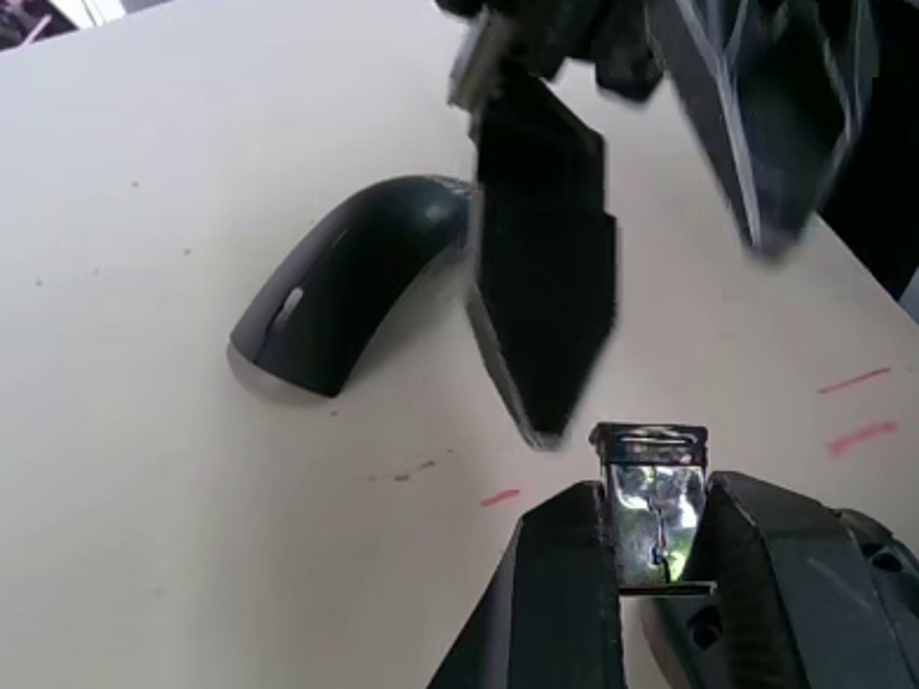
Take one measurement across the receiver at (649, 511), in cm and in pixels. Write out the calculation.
Physical size: about 1.9 cm
Edge pixels: (649, 425), (649, 589)
Apparent size = 589 - 425 = 164 px
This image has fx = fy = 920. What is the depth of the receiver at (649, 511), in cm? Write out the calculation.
Depth = focal length * physical size / apparent size = 920 * 1.9 / 164 = 10.7 cm
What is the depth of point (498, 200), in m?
0.178
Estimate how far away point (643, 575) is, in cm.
9.7
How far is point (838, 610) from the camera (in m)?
0.070
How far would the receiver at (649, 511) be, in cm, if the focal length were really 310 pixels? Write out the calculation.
Depth = focal length * physical size / apparent size = 310 * 1.9 / 164 = 3.6 cm
